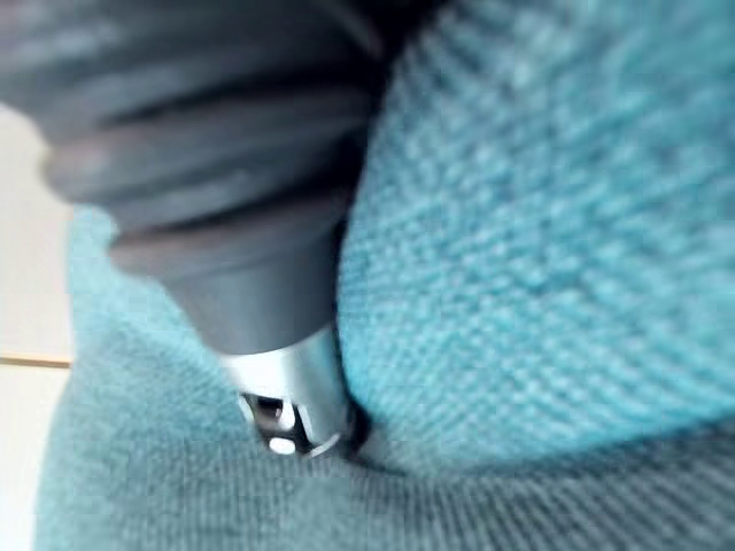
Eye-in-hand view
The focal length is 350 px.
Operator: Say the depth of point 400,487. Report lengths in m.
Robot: 0.066 m
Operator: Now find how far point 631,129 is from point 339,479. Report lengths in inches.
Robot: 3.0 in
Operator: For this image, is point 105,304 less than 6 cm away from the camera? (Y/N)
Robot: N
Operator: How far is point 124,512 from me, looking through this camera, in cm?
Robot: 7.6 cm
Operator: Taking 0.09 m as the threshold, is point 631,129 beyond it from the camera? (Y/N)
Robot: N
